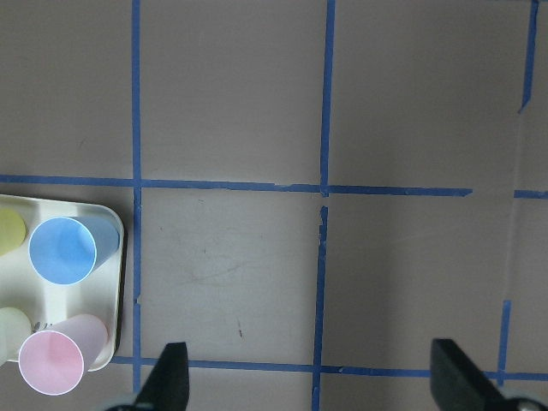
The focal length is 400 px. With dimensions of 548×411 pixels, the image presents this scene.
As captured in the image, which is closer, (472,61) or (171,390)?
(171,390)

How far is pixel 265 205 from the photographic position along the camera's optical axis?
508 mm

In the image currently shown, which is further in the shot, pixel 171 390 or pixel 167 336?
pixel 167 336

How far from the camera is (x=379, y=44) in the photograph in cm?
48.5

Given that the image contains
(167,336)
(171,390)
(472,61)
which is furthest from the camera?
(167,336)

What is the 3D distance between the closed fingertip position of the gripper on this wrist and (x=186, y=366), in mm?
48

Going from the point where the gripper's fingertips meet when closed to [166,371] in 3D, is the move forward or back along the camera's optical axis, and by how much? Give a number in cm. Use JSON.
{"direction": "back", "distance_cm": 3.6}

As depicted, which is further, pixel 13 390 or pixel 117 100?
pixel 13 390

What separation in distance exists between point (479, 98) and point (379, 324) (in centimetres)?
31.2

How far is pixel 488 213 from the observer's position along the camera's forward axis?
0.501 m

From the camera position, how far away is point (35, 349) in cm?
46.2

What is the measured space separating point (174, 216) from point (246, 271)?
118 millimetres

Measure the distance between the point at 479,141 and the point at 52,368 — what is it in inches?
23.29

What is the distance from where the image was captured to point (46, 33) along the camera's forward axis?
0.495 m

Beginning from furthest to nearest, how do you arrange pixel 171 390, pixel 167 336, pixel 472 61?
1. pixel 167 336
2. pixel 472 61
3. pixel 171 390

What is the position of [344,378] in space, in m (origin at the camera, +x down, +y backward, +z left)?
(0.228, -0.527, -0.091)

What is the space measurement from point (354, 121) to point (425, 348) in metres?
0.310

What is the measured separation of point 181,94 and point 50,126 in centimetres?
17.4

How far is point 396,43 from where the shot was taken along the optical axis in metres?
0.484

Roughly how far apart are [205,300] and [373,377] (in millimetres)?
245

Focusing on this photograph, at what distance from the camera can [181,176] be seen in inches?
19.99

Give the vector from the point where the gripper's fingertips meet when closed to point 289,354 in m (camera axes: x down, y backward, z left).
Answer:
(0.139, -0.366, -0.005)

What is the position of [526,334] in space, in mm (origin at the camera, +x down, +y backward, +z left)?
(166, -515, -325)

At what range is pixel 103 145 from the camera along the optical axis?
0.507 meters

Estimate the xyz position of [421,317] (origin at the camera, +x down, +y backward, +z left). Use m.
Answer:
(0.143, -0.517, -0.189)

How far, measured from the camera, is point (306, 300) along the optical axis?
519 mm

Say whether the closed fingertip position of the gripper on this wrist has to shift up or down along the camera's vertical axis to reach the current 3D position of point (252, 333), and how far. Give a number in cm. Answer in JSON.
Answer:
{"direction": "down", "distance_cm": 11.0}
